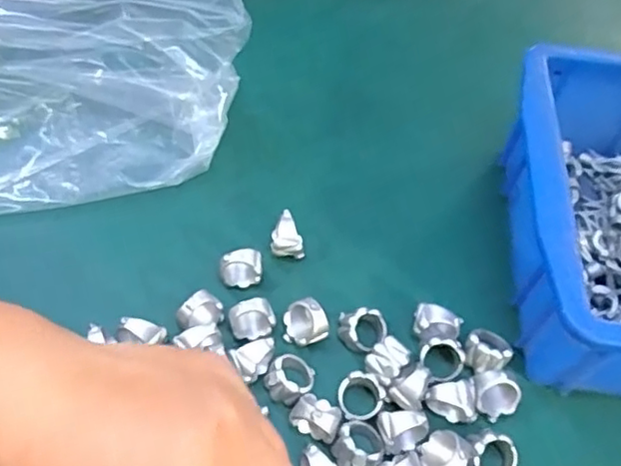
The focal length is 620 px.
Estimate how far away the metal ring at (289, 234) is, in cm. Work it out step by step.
Opposite edges: (287, 209), (293, 258)
Physical span: about 2.7 cm
Apparent span = sqrt((293 - 287)^2 + (258 - 209)^2) = 49 px
Distance from the camera = focal length * physical span / apparent span = 620 * 2.7 / 49 = 34.2 cm
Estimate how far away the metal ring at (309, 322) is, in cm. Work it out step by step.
Opposite edges: (306, 297), (306, 346)
Physical span: about 2.4 cm
Apparent span = 346 - 297 = 49 px
Distance from the camera = focal length * physical span / apparent span = 620 * 2.4 / 49 = 30.4 cm
